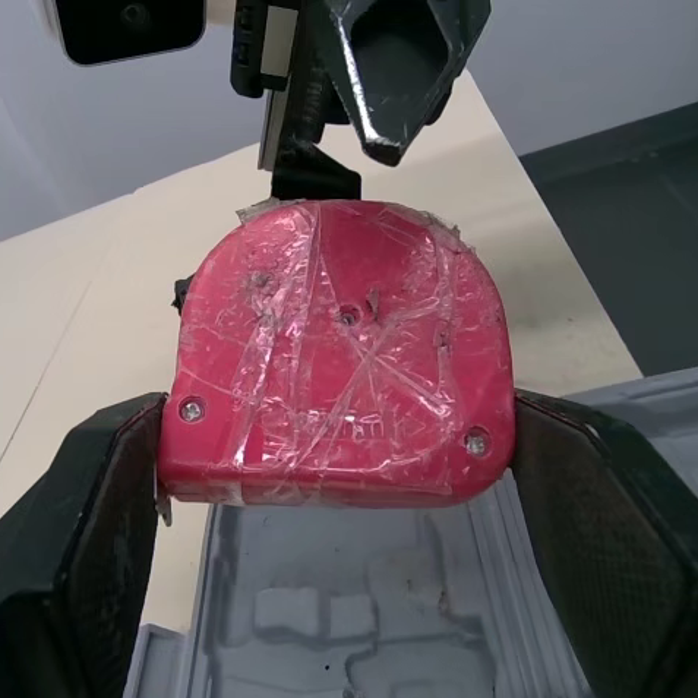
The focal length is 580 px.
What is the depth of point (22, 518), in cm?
6.4
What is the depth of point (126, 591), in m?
0.074
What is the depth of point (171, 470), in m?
0.091
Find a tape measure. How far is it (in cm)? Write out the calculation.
Position in the image: (334, 366)
Edges: (177, 351), (509, 355)
Apparent span = √((509 - 177)² + (355 - 351)²) = 332 px
Actual span ≈ 5.6 cm
Distance = focal length × actual span / apparent span = 580 × 5.6 / 332 = 9.8 cm
